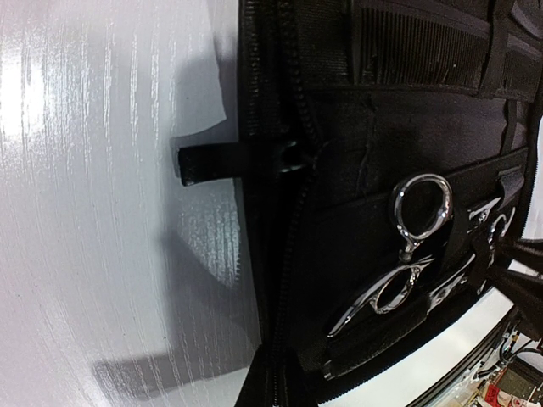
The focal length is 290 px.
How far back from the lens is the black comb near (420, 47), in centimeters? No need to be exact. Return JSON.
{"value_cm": 7}
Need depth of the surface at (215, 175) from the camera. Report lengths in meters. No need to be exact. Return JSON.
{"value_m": 0.06}
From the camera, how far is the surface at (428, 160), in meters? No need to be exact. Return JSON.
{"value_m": 0.09}
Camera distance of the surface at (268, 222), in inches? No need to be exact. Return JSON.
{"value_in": 3}
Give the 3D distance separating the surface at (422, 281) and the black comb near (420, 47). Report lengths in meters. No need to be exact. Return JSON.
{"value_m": 0.09}
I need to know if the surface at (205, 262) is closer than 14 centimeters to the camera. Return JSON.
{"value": true}
